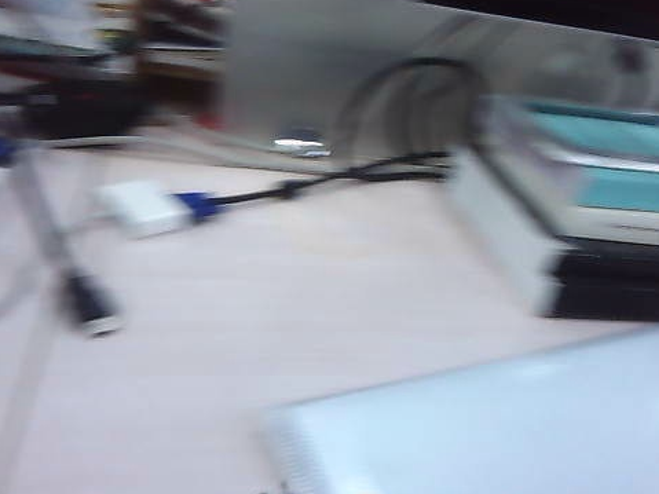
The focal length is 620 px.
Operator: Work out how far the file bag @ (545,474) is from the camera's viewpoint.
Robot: 31.3 centimetres
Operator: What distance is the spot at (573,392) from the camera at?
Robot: 37.5 centimetres
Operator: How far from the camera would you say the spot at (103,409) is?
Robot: 30.2 centimetres
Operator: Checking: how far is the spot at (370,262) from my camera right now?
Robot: 47.2 centimetres
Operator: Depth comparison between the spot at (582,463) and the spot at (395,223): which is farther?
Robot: the spot at (395,223)
